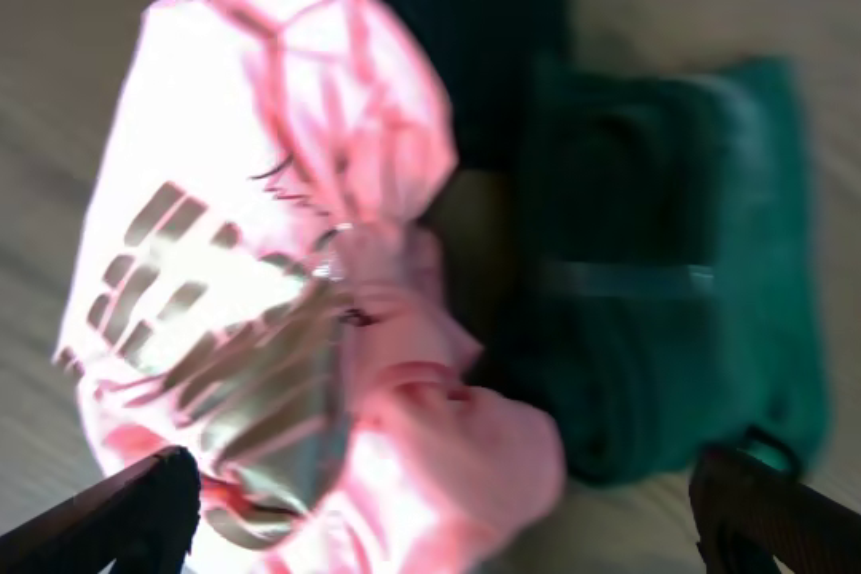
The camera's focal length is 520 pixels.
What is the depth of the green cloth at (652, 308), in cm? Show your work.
True span: about 15.0 cm
Edge pixels: (649, 78), (655, 471)
Span in the image = sqrt((655 - 649)^2 + (471 - 78)^2) = 393 px
Distance = focal length * true span / span in the image = 520 * 15.0 / 393 = 19.8 cm
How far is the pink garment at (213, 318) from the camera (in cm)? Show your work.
True span: about 14.5 cm
Edge pixels: (66, 368), (435, 245)
Span in the image = sqrt((435 - 66)^2 + (368 - 245)^2) = 389 px
Distance = focal length * true span / span in the image = 520 * 14.5 / 389 = 19.4 cm
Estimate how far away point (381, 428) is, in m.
0.167
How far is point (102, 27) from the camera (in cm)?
22.1
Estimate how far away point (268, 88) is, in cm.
17.3
